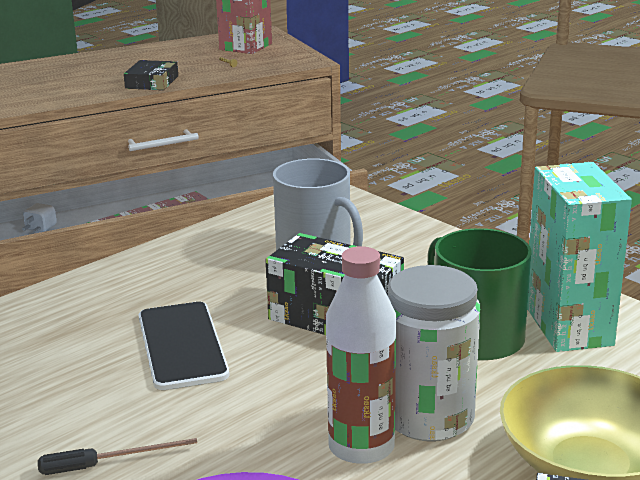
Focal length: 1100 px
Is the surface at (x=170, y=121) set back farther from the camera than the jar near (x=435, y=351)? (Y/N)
Y.
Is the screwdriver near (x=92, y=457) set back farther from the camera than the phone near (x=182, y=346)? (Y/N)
N.
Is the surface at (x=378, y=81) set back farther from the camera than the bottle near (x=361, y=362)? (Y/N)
Y.
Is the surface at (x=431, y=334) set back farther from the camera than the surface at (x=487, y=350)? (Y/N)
N.
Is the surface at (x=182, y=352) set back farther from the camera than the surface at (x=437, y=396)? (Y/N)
Y.
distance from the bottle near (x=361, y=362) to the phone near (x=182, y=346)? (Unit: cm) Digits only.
26.2
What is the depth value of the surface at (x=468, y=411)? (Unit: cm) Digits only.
94.0
